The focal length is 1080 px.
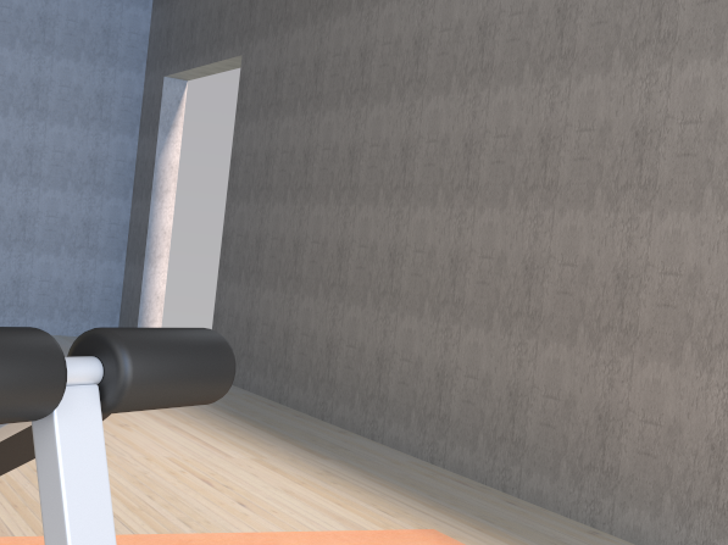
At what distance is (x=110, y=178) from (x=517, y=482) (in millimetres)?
5175

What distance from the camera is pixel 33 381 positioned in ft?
2.87

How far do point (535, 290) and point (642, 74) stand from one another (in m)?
0.89

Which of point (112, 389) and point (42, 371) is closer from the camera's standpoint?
point (42, 371)

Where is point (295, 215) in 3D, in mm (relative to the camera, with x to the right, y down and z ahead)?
(-383, -319, 6038)

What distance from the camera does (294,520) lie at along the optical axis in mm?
3399

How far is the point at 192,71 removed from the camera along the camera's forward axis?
7.74 metres

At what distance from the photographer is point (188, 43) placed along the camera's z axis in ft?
25.4

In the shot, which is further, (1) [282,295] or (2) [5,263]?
(2) [5,263]

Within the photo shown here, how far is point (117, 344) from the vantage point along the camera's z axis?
3.24 ft

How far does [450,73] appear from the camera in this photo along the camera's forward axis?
16.0ft

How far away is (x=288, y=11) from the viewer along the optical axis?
636 cm

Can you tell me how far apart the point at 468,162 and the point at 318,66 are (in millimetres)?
1597

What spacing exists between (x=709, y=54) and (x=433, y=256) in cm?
160

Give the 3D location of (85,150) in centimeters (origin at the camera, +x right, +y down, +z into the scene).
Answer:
(-216, -95, 831)

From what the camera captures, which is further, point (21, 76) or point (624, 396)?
point (21, 76)

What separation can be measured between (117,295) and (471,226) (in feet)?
15.0

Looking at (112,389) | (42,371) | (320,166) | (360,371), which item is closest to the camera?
(42,371)

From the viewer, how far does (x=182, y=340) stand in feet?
3.51

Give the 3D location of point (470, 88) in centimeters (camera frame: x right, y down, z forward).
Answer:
(45, -79, 474)

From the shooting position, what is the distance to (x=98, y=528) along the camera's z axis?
3.11 ft

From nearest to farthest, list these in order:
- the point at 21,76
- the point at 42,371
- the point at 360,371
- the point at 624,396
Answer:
the point at 42,371 < the point at 624,396 < the point at 360,371 < the point at 21,76

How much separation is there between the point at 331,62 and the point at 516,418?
8.04 feet
